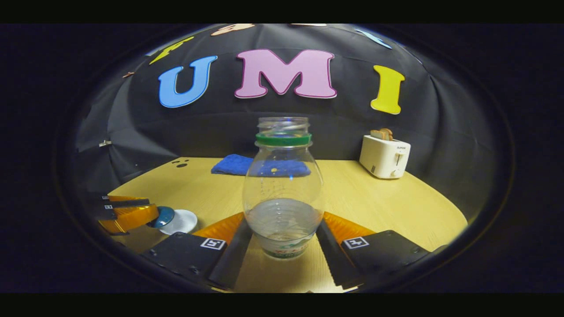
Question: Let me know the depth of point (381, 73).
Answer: Roughly 35.2 cm.

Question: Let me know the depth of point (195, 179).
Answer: Roughly 40.5 cm.

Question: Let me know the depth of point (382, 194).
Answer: Roughly 30.1 cm.

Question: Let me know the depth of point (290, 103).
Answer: Roughly 46.1 cm.

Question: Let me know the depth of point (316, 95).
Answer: Roughly 43.8 cm.

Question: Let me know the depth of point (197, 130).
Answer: Roughly 51.9 cm.

